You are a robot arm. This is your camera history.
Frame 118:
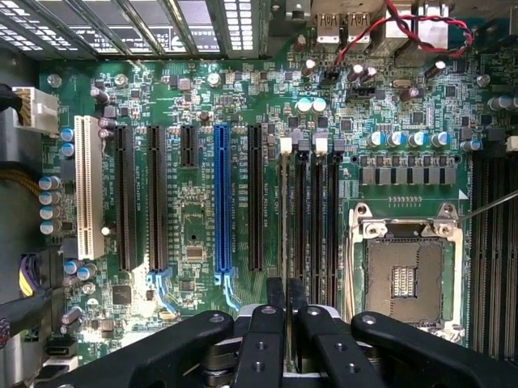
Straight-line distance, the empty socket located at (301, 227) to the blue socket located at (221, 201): fifty-three millimetres.
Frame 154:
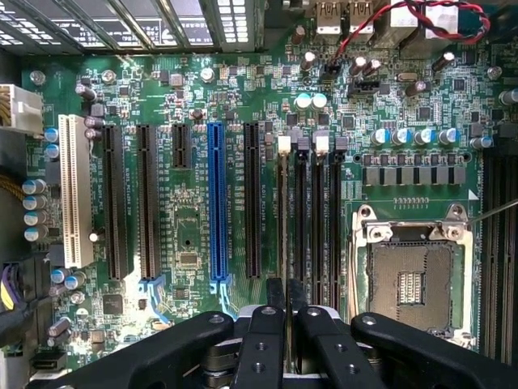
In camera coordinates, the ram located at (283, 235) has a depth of one hundred eighty-eight millimetres.
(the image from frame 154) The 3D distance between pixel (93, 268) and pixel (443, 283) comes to two hundred twelve millimetres.
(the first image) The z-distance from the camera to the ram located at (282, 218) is one hundred ninety-eight millimetres.
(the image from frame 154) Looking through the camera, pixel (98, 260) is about one hundred ninety millimetres away.
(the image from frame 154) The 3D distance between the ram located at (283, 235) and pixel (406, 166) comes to eighty-two millimetres.
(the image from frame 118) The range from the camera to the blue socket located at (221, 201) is one hundred ninety-five millimetres.
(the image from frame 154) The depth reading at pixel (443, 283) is one hundred ninety-two millimetres.
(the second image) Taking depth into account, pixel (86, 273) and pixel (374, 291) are one hundred seventy-four millimetres apart.
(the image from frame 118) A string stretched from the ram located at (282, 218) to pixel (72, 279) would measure one hundred thirty-three millimetres.
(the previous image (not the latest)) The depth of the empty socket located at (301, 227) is one hundred ninety-nine millimetres.
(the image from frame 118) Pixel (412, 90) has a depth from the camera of one hundred eighty-seven millimetres.
